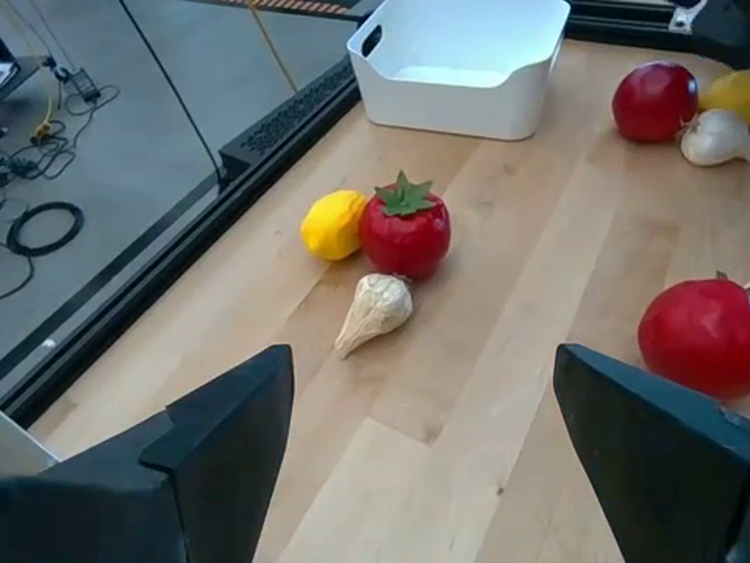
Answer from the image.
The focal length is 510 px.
<question>Which direction, left or right in the image, do you nudge the red tomato seen at (708, 333) to move it farther from the lemon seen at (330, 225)?</question>
<answer>right</answer>
<question>Advising a photographer using on-camera flash on two matching objects: which risks being underexposed, the red tomato seen at (708, 333) or the lemon?</question>
<answer>the lemon</answer>
<question>From the camera's view, would pushing the red tomato seen at (708, 333) on its right side make it slide toward the lemon?</question>
<answer>yes</answer>
<question>In a re-render with exponential distance fog, which would show weaker contrast, the red tomato seen at (708, 333) or the lemon?</question>
<answer>the lemon</answer>
